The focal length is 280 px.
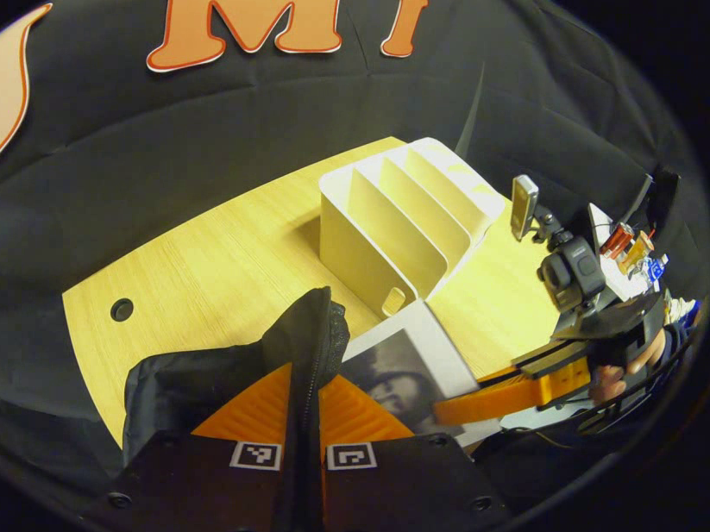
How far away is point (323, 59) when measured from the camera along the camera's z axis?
402mm

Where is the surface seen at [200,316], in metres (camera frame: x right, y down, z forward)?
(-0.263, 0.102, 0.415)

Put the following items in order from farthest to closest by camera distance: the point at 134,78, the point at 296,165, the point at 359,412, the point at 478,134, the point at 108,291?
the point at 478,134, the point at 296,165, the point at 108,291, the point at 134,78, the point at 359,412

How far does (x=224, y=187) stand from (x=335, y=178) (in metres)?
0.282

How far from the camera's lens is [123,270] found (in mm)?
426

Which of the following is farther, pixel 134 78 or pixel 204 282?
pixel 204 282

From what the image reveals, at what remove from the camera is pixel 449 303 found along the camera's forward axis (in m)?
0.519

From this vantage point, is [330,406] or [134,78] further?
[134,78]

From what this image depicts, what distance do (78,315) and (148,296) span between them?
0.190 meters

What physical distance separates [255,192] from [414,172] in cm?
37.2

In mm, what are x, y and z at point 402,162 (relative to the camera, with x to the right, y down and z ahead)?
(103, -230, 510)

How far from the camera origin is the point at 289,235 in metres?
0.551

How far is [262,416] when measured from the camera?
0.280 ft

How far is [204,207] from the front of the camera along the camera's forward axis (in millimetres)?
534

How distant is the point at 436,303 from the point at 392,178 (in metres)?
0.277

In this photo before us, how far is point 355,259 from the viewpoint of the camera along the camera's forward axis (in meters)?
0.424

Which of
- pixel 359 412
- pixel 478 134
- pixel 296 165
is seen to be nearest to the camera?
pixel 359 412

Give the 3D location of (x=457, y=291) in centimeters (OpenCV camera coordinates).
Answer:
(21.3, 5.9, 53.9)

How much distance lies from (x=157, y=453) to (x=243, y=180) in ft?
2.038

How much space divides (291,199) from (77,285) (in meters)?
0.564

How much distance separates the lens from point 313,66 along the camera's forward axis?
1.325 feet

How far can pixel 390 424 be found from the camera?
86mm

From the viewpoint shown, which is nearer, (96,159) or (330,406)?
(330,406)
